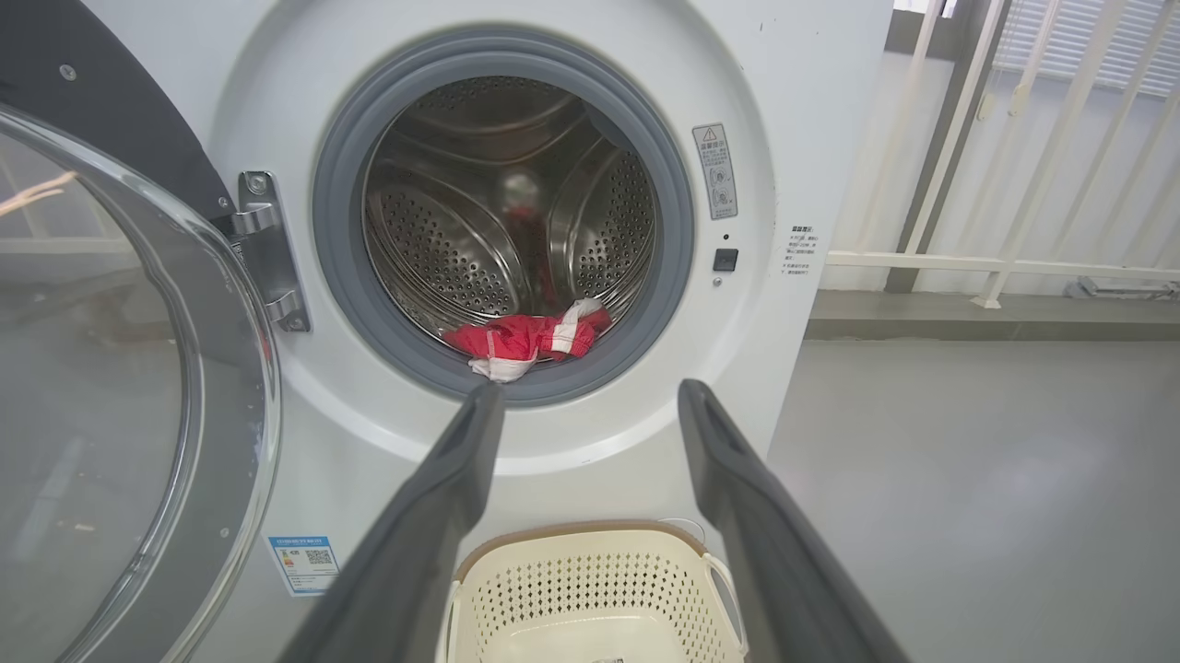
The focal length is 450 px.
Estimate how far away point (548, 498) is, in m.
0.513
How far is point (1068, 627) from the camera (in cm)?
54.6
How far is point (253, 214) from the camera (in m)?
0.339
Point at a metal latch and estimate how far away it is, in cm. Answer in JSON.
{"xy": [260, 245], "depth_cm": 35.4}
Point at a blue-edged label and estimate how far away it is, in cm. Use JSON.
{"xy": [305, 555], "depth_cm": 52.0}
